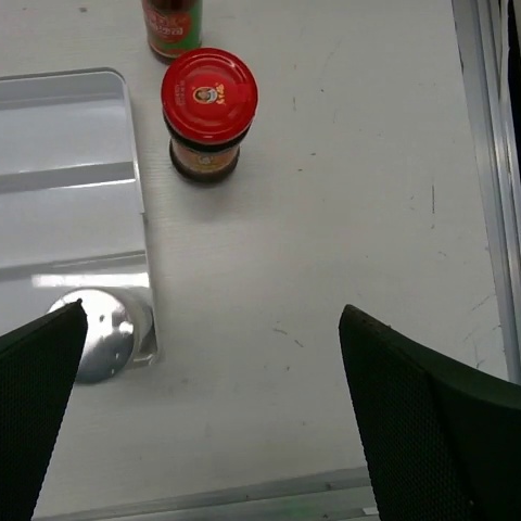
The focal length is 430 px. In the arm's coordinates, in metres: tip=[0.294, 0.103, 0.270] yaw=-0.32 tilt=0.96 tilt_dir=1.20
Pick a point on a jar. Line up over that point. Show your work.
Jar: at (172, 21)
Spot straight below the gripper: (203, 303)
Offset right in the picture ≈ -0.029 m
Offset up in the picture ≈ 0.235 m
Picture right, in the arm's axes = (cos(yaw), sin(yaw)) = (cos(-0.32), sin(-0.32)) = (0.949, -0.315)
Picture up, in the arm's axes = (-sin(yaw), cos(yaw)) = (0.315, 0.949)
Move = offset right · picture right + offset up · picture up = -0.029 · (0.949, -0.315) + 0.235 · (0.315, 0.949) = (0.047, 0.232) m
Target = tip + move = (0.294, 0.103) + (0.047, 0.232) = (0.341, 0.335) m
Distance to move = √(0.047² + 0.232²) = 0.237 m
Lined up to begin with (within 0.02 m)? 0.237 ≥ 0.02, so no
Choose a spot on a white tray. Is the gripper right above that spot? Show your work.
White tray: at (13, 208)
Spot straight below the gripper: (203, 303)
Offset right in the picture ≈ -0.178 m
Offset up in the picture ≈ 0.088 m
Picture right, in the arm's axes = (cos(yaw), sin(yaw)) = (cos(-0.32), sin(-0.32)) = (0.949, -0.315)
Picture up, in the arm's axes = (-sin(yaw), cos(yaw)) = (0.315, 0.949)
Move = offset right · picture right + offset up · picture up = -0.178 · (0.949, -0.315) + 0.088 · (0.315, 0.949) = (-0.141, 0.140) m
Target = tip + move = (0.294, 0.103) + (-0.141, 0.140) = (0.153, 0.243) m
Distance to move = √((-0.141)² + 0.140²) = 0.199 m
Lined up (within 0.02 m)? 0.199 ≥ 0.02, so no
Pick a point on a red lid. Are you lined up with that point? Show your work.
Red lid: at (208, 86)
Spot straight below the gripper: (203, 303)
Offset right in the picture ≈ 0.001 m
Offset up in the picture ≈ 0.147 m
Picture right, in the arm's axes = (cos(yaw), sin(yaw)) = (cos(-0.32), sin(-0.32)) = (0.949, -0.315)
Picture up, in the arm's axes = (-sin(yaw), cos(yaw)) = (0.315, 0.949)
Move = offset right · picture right + offset up · picture up = 0.001 · (0.949, -0.315) + 0.147 · (0.315, 0.949) = (0.047, 0.139) m
Target = tip + move = (0.294, 0.103) + (0.047, 0.139) = (0.341, 0.242) m
Distance to move = √(0.047² + 0.139²) = 0.147 m
Lined up (within 0.02 m)? 0.147 ≥ 0.02, so no
